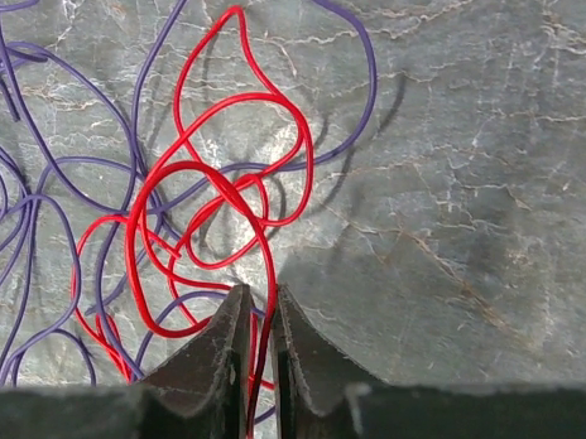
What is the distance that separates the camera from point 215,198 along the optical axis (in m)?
0.16

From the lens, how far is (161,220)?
6.79 inches

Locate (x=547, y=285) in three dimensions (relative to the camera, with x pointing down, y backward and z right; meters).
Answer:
(0.018, -0.139, 0.070)

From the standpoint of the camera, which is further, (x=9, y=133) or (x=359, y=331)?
(x=9, y=133)

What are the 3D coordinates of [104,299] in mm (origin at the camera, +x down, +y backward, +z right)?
(31, -187, -74)

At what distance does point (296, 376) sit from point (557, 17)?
0.373ft

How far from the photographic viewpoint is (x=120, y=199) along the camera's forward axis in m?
0.18

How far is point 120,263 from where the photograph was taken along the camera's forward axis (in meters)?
0.18

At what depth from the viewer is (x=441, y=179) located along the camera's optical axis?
0.14 m

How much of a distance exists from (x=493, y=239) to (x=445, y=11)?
0.06 meters

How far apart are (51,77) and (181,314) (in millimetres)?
101

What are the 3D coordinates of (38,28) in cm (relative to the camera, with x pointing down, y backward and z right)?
(-7.1, -18.0, -9.5)

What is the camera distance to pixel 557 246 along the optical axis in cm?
13.7

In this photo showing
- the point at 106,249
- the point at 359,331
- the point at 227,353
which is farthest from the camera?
the point at 106,249

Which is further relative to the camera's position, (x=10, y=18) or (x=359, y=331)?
(x=10, y=18)

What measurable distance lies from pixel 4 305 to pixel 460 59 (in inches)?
7.86

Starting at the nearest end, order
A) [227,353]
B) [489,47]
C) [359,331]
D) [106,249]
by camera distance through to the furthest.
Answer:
[227,353]
[489,47]
[359,331]
[106,249]

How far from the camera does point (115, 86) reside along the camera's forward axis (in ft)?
0.57

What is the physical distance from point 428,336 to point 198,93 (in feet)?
0.35

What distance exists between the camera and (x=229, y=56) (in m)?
0.16

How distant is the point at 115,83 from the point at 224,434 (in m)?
0.14

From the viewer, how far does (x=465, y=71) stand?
139 mm

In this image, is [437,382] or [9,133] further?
[9,133]
